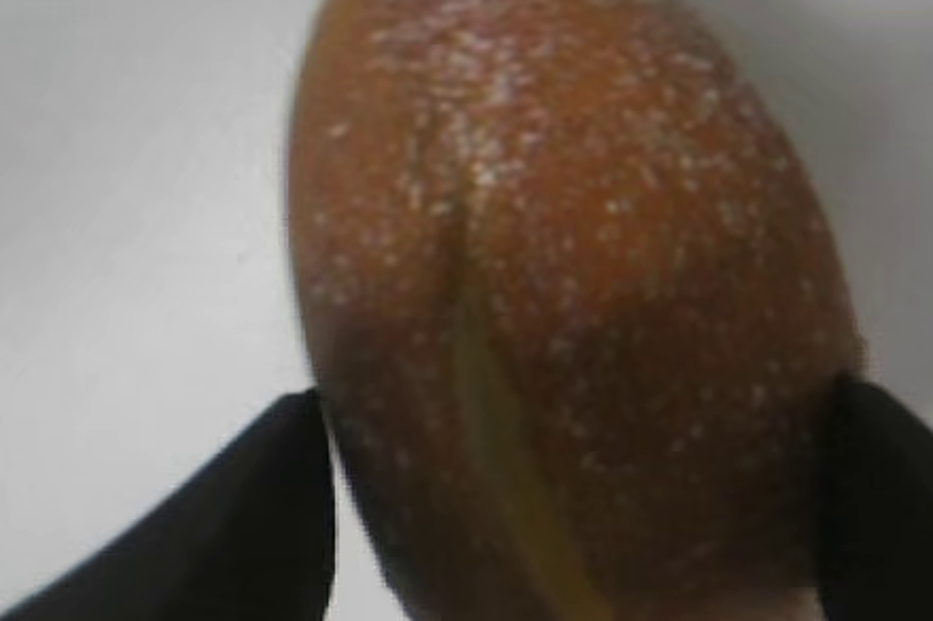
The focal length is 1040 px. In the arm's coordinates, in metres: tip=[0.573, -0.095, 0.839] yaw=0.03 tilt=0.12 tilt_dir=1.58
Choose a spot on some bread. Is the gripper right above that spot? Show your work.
Bread: pixel (569, 302)
Spot straight below the gripper: (571, 462)
Gap right in the picture ≈ 0.000 m
Gap up in the picture ≈ 0.024 m
Picture right, in the arm's axes = (cos(yaw), sin(yaw)) = (cos(0.03), sin(0.03)) = (1.000, 0.030)
Picture up, in the arm's axes = (-sin(yaw), cos(yaw)) = (-0.030, 1.000)
Move = gap right × picture right + gap up × picture up = 0.000 × (1.000, 0.030) + 0.024 × (-0.030, 1.000) = (-0.001, 0.024) m
Target = tip + move = (0.573, -0.095) + (-0.001, 0.024) = (0.572, -0.071) m
Distance to move = √((-0.001)² + 0.024²) = 0.024 m
Lined up (within 0.02 m)? 0.024 ≥ 0.02, so no
